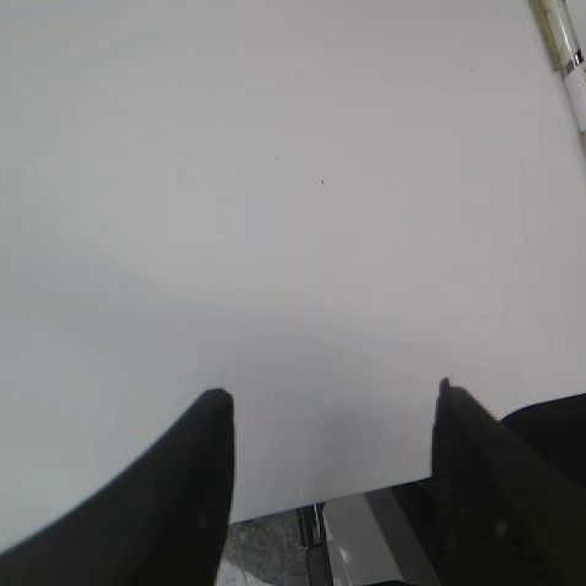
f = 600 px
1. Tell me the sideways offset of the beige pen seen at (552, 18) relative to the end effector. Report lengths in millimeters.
112 mm right
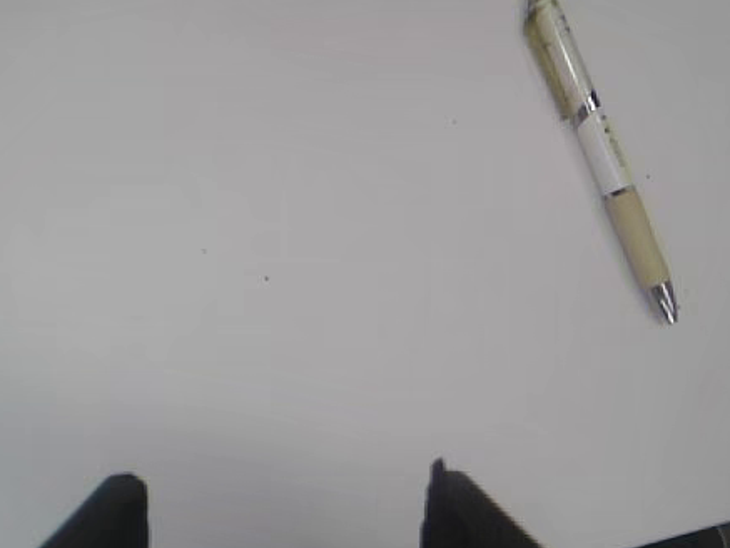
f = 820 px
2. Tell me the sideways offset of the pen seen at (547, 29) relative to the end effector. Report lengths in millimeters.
104 mm right
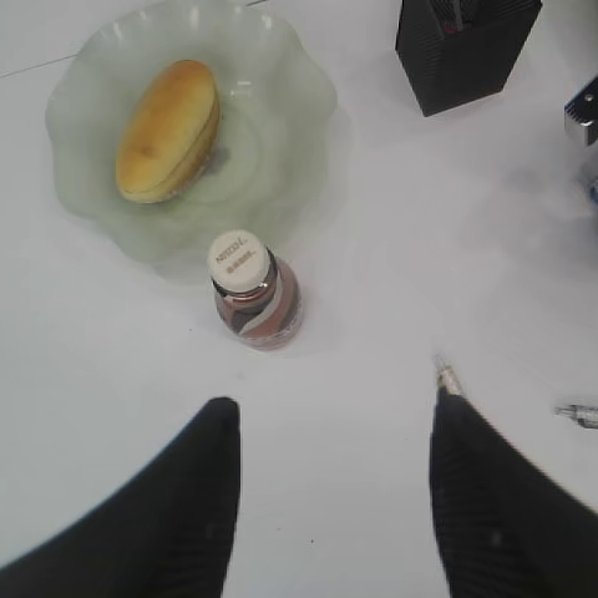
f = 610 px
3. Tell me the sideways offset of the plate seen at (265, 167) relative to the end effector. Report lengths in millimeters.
55 mm left
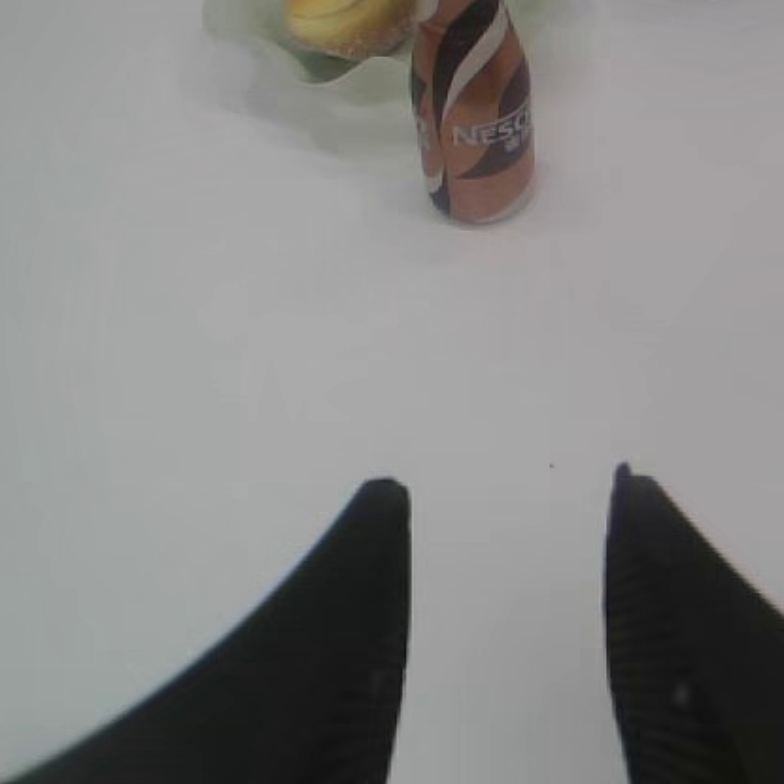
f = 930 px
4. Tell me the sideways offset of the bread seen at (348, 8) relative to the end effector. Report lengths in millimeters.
84 mm left
